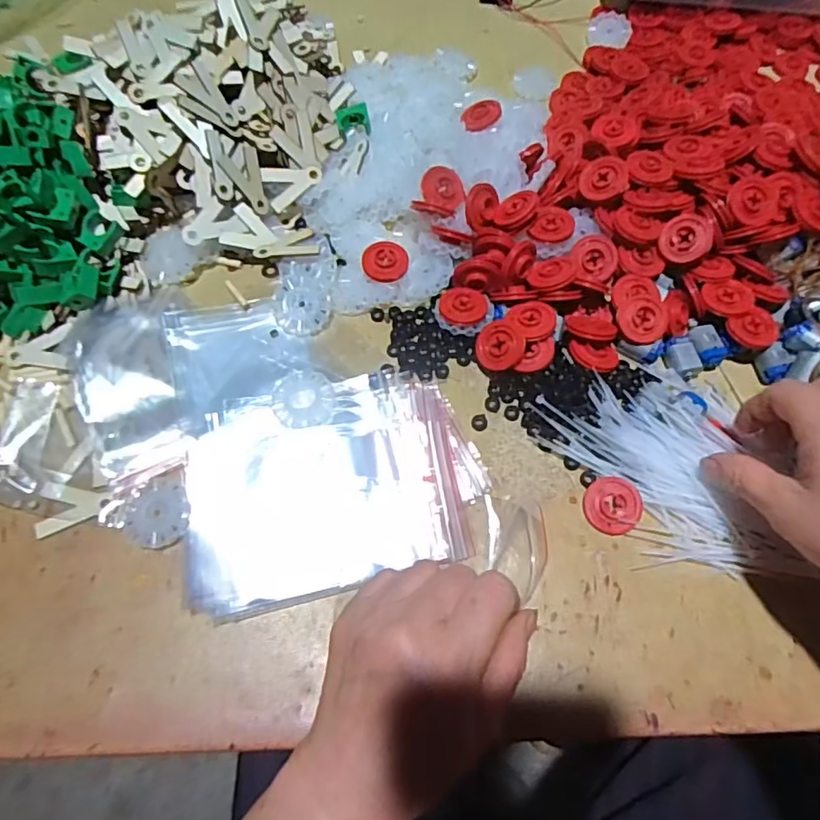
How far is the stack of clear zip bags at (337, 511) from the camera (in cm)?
32.9
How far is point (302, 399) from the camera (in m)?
0.35
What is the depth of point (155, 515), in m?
0.32
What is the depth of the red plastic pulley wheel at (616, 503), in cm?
33.4
